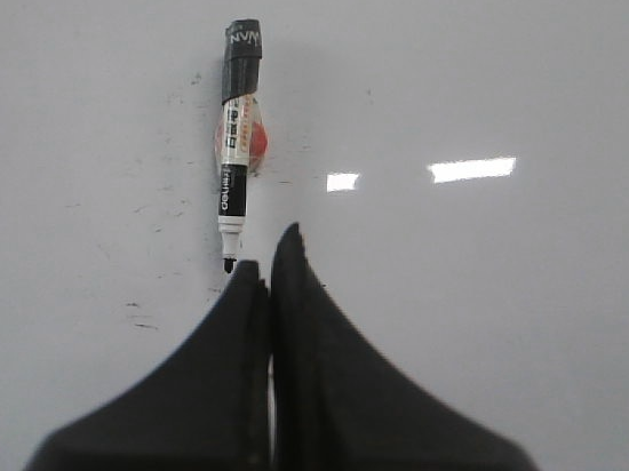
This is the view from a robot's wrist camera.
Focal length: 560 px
Find the true width of the marker at <243, 56>. Measure in centimeters. Tell me briefly.
Roughly 1.6 cm.
What is the true length of the marker at <243, 56>, not its size in pixels in centimeters? Tell me briefly.
close to 14.3 cm
Compute the depth of the marker at <243, 56> in camera coordinates. Measure in centimeters. Tell me briefly.
I'd estimate 30.6 cm.
